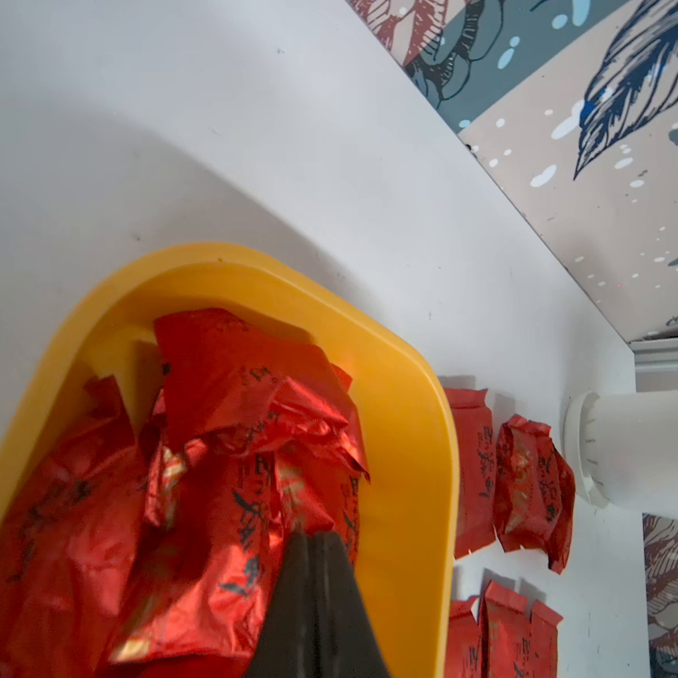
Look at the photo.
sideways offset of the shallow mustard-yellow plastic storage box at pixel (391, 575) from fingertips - 35 mm to the right
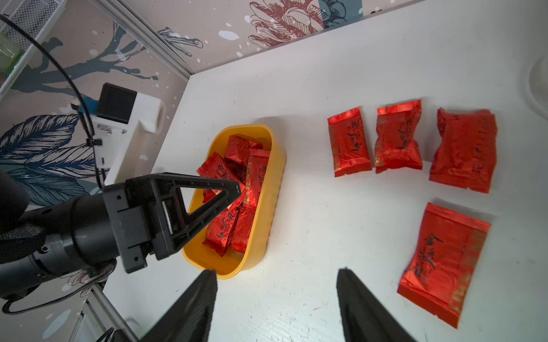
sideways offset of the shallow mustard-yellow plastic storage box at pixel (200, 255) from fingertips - 135 mm to the left
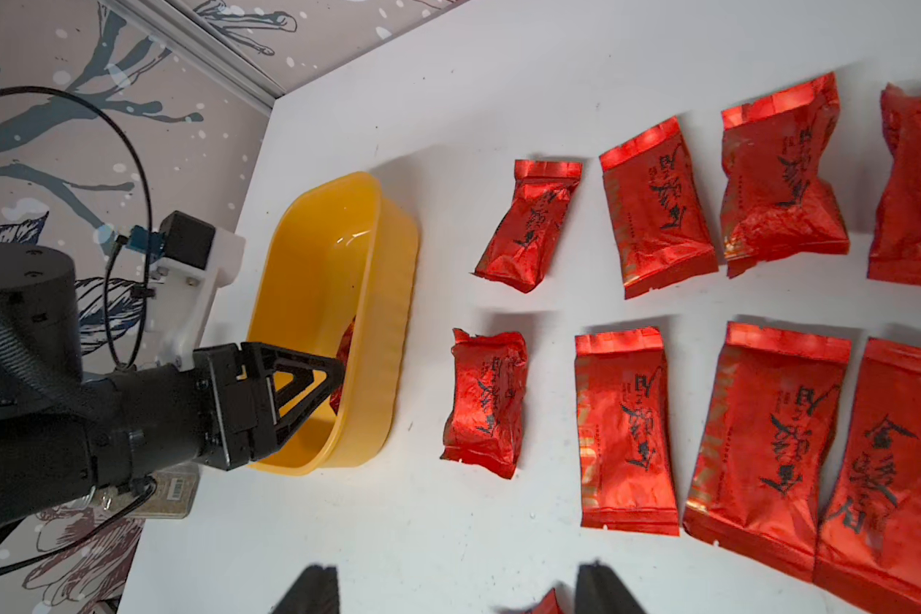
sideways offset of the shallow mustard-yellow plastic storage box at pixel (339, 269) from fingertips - 120 mm to the left
